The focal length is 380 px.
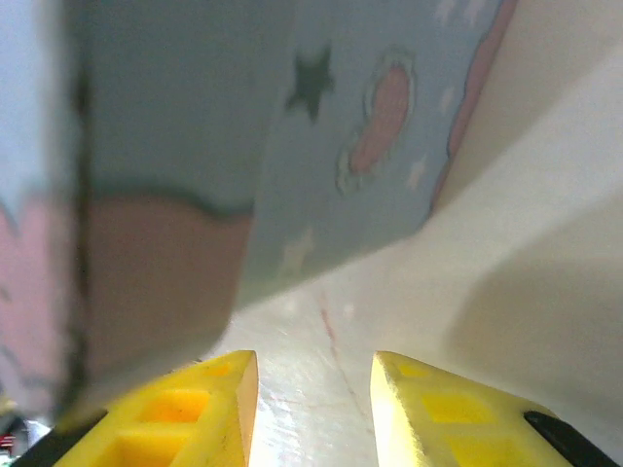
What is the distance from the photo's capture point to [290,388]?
0.12 metres

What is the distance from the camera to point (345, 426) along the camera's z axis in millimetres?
112

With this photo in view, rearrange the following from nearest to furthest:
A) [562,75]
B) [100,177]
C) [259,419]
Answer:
[100,177] < [562,75] < [259,419]

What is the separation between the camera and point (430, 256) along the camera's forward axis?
0.09 metres

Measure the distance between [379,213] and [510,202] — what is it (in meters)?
0.03

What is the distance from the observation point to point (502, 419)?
2.43 inches

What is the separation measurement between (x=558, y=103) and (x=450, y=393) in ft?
0.18

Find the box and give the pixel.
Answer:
(273,137)

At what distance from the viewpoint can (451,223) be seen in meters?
0.08

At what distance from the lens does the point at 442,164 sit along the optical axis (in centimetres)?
7.7

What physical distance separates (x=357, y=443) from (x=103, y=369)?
93 millimetres

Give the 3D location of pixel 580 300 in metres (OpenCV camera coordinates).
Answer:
(0.050, 0.013, 0.070)

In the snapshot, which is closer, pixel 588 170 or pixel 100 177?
pixel 100 177

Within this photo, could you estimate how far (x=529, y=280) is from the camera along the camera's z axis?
0.07m

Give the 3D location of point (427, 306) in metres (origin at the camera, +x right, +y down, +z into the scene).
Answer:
(0.028, 0.018, 0.089)

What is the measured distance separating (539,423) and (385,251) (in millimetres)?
46

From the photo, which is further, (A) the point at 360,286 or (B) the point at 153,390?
(A) the point at 360,286

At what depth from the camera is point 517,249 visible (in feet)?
0.25
